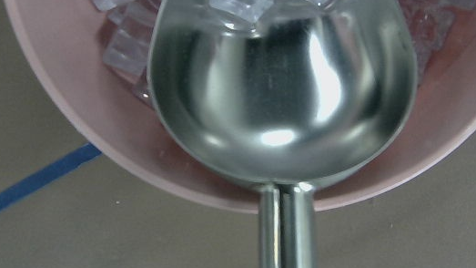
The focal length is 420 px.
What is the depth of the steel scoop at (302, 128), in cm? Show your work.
Physical span ≈ 8.6 cm
Edges: (160, 118), (394, 136)
Span in the image = √((394 − 160)² + (136 − 118)²) = 235 px
Depth = focal length × physical span / span in the image = 420 × 8.6 / 235 = 15.4 cm
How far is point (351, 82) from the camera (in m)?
0.160
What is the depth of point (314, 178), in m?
0.141
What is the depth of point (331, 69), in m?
0.162
